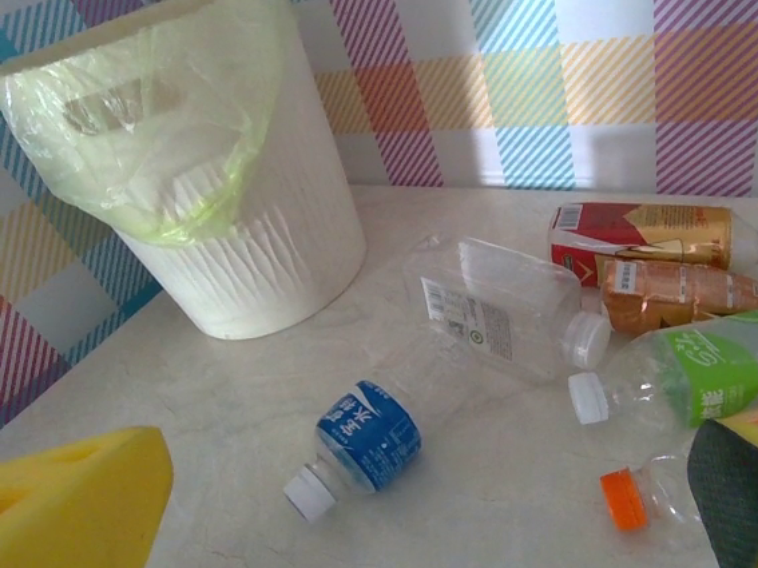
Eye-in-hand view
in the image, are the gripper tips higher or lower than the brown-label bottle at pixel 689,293 lower
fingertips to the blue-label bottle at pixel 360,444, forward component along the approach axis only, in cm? 18.1
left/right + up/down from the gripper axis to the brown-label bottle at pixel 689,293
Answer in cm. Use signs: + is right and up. (18.5, -11.5)
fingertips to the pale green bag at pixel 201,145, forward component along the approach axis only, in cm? 31.9
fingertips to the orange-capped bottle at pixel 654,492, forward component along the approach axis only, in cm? 13.3
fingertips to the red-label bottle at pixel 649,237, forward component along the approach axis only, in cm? 31.2
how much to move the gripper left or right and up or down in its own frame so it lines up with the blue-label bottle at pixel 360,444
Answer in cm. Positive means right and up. (-4.2, -18.8)
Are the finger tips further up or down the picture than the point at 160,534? up
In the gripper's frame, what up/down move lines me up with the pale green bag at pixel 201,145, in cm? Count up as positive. -2.8
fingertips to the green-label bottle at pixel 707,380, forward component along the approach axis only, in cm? 17.7
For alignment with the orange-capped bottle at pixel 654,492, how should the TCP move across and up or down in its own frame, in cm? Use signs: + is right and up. (12.7, -17.4)
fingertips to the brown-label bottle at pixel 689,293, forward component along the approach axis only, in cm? 25.0
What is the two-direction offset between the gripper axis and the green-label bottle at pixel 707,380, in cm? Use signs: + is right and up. (16.7, -13.2)
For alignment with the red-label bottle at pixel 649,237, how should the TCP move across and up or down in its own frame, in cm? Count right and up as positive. (17.8, -10.0)
